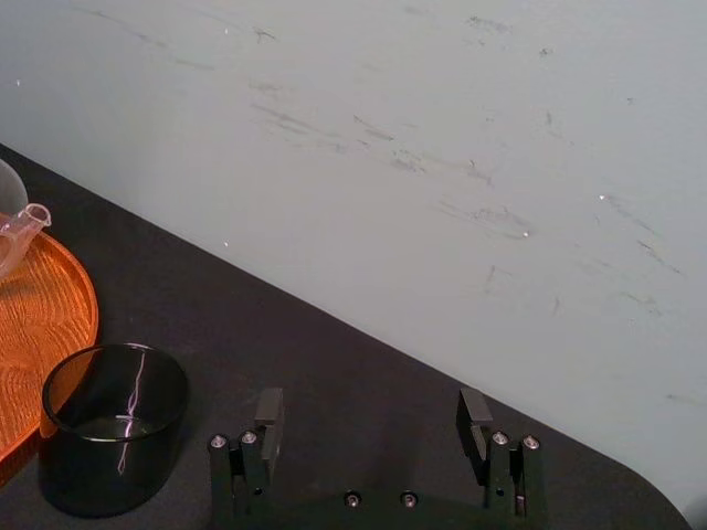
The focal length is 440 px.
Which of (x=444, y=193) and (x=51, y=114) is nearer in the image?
(x=444, y=193)

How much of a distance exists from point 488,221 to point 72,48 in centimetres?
44.5

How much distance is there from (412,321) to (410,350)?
1.27 inches

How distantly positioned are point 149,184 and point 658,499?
0.572 metres

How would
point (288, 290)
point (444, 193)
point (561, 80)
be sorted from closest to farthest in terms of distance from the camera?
point (561, 80) < point (444, 193) < point (288, 290)

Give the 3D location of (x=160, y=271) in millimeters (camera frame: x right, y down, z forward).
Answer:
(-182, -1, 404)

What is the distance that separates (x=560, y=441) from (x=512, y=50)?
13.30 inches

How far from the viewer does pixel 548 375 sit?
1.310 ft

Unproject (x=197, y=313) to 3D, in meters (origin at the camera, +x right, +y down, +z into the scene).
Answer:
(-0.136, 0.035, 0.371)

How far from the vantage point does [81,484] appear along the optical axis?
19.9 cm

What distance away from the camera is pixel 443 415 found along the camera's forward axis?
1.214 feet

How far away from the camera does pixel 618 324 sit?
36.5 centimetres

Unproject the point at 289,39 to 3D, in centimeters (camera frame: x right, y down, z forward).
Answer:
(-5.6, -19.8, 36.7)

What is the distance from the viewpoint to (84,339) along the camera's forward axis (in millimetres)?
298

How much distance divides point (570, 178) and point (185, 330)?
32.8cm

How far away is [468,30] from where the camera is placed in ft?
1.067

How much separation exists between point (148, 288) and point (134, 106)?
19.7 centimetres

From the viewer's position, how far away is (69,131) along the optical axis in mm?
473

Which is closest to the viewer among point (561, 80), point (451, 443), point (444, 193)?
point (561, 80)

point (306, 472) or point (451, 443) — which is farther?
point (451, 443)

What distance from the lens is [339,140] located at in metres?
0.383

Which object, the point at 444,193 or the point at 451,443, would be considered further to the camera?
the point at 444,193

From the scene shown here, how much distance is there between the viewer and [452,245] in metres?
0.385
